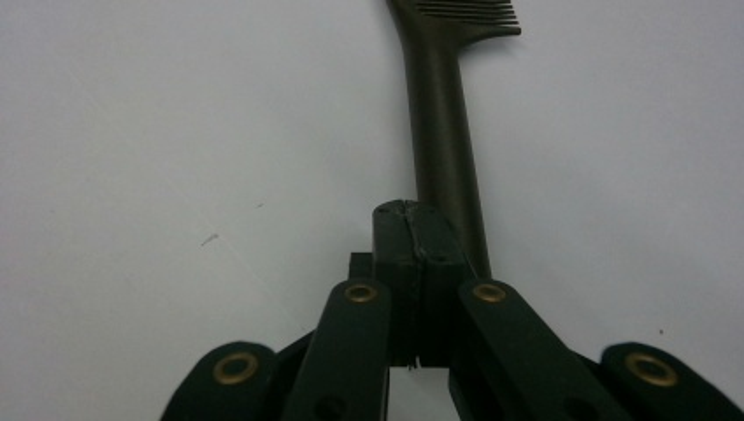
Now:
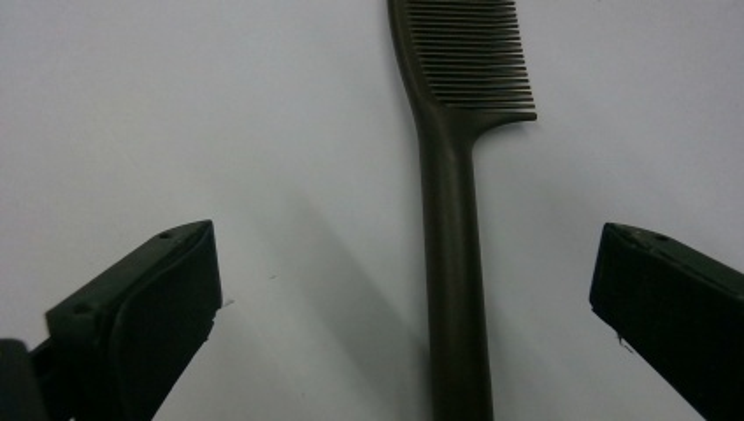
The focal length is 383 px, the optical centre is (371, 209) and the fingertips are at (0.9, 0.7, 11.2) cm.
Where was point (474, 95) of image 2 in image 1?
[457, 9]
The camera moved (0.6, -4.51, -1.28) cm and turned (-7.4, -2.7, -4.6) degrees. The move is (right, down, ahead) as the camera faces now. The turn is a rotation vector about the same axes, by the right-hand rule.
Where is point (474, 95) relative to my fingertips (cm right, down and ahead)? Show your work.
In image 1: (457, 9)
Lens distortion: small
With the camera's turn undone = (457, 9) rotated by (7.4, 2.7, 4.6) degrees = (503, -53)
Disparity in y = -53 - 95 = -148 px
Pixels from centre = -53 - 209 = -262 px
Depth = (focal length * move down - pixels from centre * move ahead) / disparity = (383 * (-4.51) - (-262) * (-1.28)) / (-148) = (-1727.33 - 335.36) / (-148) = -2062.69 / (-148) = 13.9 cm
Right of the camera = (x - centre x) * depth / focal length = (474 - 371) * 13.9 / 383 = 3.7 cm
Down from the camera = (y - centre y) * depth / focal length = (95 - 209) * 13.9 / 383 = -4.1 cm
Offset = (right, down, depth) - fingertips = (3.7, -4.1, 13.9) - (0.9, 0.7, 11.2) = (2.8, -4.8, 2.7) cm
Between the fingers? no
